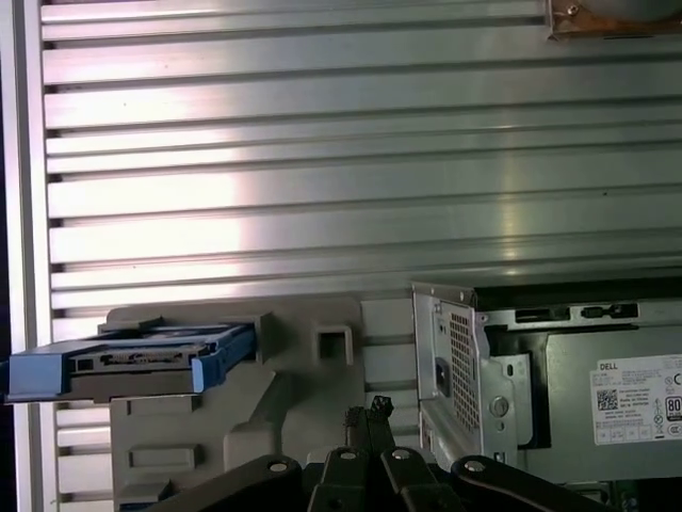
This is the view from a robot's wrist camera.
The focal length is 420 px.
range the disk at pixel (128, 358) to pixel (256, 224): 17.9 cm
pixel (548, 488) distance from pixel (319, 469): 5.8 cm
pixel (256, 224) z-depth: 36.9 cm
